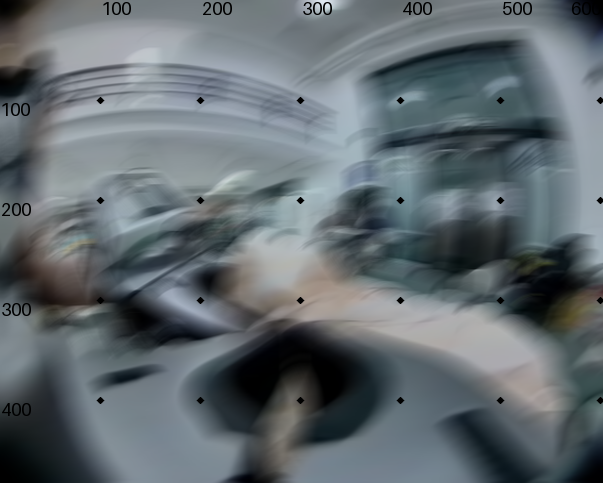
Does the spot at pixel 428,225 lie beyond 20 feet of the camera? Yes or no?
no
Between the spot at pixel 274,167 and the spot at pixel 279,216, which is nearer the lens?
the spot at pixel 274,167
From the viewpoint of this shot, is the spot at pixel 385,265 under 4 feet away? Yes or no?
no
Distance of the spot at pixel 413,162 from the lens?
8.4 feet
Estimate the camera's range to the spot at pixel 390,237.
10.4 feet
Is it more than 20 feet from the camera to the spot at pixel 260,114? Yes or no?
no
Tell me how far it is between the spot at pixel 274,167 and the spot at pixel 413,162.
11.8 feet
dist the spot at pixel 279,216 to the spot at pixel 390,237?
11.3 feet
